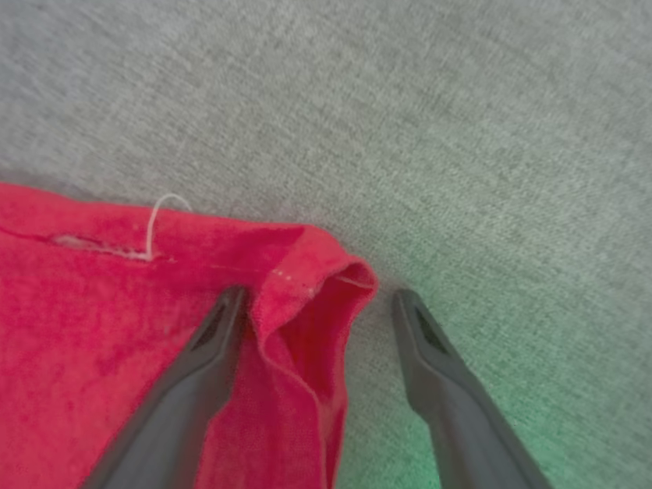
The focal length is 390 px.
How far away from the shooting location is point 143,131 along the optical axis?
11.1cm

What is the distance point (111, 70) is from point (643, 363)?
175 millimetres

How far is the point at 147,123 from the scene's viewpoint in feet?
0.36

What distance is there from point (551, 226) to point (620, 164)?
28 millimetres

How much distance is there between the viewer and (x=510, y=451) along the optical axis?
0.07 meters

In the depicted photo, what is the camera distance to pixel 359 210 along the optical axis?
0.363ft

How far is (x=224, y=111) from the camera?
0.11m

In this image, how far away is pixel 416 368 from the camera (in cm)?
8.6

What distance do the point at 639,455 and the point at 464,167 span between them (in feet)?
0.30

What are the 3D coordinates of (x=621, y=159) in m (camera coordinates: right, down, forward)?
(0.086, -0.025, 0.113)

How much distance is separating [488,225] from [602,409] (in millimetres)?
59

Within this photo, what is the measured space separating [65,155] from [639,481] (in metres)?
0.19

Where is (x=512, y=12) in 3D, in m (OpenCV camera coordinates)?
(0.055, -0.069, 0.113)

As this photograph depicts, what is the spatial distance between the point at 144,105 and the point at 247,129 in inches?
1.25

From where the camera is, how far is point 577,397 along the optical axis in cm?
10.8

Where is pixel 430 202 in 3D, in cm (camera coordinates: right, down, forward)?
(3.0, -1.2, 11.2)

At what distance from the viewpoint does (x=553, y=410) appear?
10.8 cm

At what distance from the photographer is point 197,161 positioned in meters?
0.11
